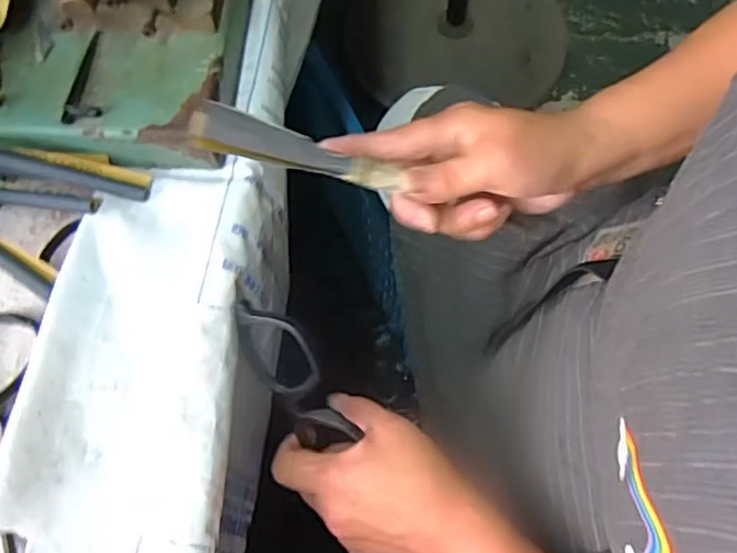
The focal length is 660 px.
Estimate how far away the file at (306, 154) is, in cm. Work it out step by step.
Edge pixels: (189, 119), (399, 184)
Actual size: about 11.0 cm
Size in pixels = sqrt((399 - 189)^2 + (184 - 119)^2) = 220 px
Depth = focal length * actual size / size in pixels = 660 * 11.0 / 220 = 33.0 cm
